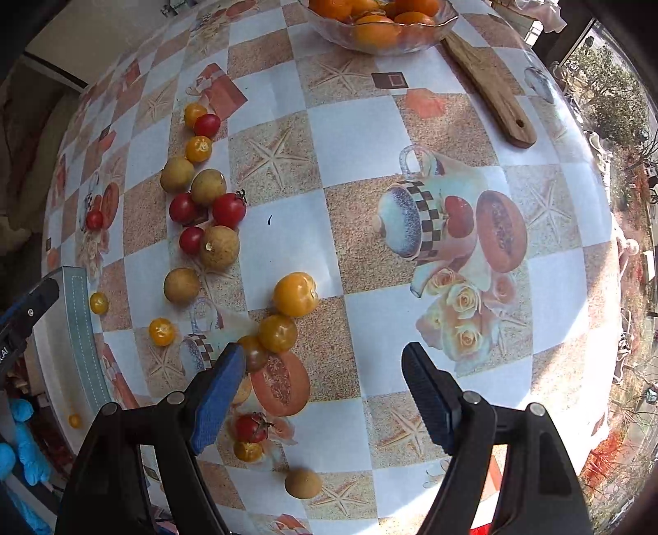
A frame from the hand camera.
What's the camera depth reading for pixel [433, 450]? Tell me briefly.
About 13.8 cm.
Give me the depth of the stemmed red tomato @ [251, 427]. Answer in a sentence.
Its depth is about 14.3 cm.
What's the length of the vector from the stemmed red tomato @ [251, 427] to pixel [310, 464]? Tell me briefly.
~5.6 cm
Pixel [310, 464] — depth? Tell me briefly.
15.4 cm from the camera.
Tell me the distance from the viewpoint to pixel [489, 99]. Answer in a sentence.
It's 12.0 cm away.
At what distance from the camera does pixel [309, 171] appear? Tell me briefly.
Roughly 15.1 cm.
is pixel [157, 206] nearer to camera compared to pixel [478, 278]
no
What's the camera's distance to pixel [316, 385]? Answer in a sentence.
It's roughly 15.2 cm from the lens.
